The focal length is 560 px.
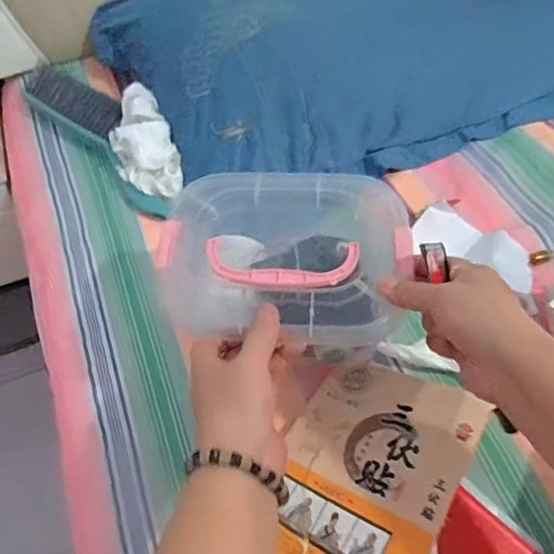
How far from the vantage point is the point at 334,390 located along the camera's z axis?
0.498m

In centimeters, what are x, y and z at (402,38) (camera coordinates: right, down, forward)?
(15.9, -30.3, 71.1)

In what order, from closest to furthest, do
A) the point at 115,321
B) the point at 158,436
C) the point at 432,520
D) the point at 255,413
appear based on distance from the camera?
the point at 255,413
the point at 432,520
the point at 158,436
the point at 115,321

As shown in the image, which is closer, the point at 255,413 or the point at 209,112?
the point at 255,413

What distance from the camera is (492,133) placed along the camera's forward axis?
72.2 centimetres

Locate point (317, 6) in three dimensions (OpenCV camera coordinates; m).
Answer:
(0.052, -0.346, 0.715)

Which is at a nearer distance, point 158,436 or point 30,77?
point 158,436

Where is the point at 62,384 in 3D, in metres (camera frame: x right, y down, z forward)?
(-0.217, 0.109, 0.574)

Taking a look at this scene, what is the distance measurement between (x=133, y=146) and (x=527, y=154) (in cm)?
48.1

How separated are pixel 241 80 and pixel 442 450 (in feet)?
1.517

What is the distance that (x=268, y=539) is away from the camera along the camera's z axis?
29.9 centimetres

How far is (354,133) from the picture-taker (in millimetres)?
683

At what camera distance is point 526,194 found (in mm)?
656

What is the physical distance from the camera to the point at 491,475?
0.472 m

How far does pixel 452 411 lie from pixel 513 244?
0.835 ft

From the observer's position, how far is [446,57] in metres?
0.716

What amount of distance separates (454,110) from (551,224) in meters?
0.207

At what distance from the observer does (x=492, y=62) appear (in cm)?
73.6

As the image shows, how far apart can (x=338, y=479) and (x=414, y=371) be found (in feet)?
0.444

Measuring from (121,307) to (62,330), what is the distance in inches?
2.62

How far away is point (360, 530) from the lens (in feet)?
1.335

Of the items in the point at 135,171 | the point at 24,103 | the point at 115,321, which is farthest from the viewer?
the point at 24,103

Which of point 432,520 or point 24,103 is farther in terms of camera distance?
point 24,103
